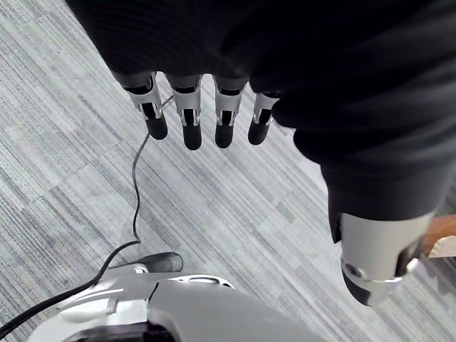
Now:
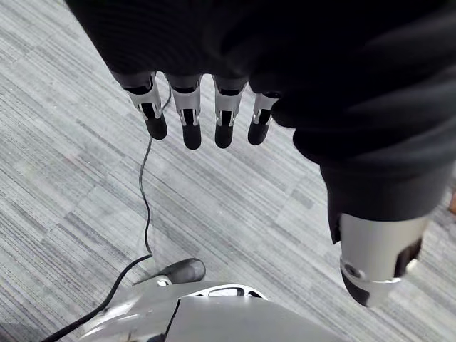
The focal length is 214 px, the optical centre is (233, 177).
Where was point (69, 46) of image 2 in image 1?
hidden
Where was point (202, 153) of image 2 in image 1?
[199, 152]
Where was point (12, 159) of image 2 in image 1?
[4, 122]
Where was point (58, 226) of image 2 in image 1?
[42, 198]
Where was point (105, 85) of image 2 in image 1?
hidden
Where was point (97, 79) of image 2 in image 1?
hidden
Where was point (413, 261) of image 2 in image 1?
on the gripper
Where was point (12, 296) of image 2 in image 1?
out of view
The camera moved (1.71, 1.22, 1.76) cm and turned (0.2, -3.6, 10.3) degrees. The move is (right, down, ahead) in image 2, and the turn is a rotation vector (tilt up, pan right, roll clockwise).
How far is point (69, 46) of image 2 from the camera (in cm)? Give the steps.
Same point in image 1: hidden, so can't triangulate
Estimated depth ≈ 66.7 cm
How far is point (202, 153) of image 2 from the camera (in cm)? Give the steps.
Same point in image 1: (199, 152)
Lens distortion: small
Corrected for the turn = (199, 152) rotated by (-0.2, 3.6, -10.3) degrees = (209, 158)
Parallax in x = 209 - 202 = 7 px, too small to triangulate
Estimated depth ≈ 62.9 cm
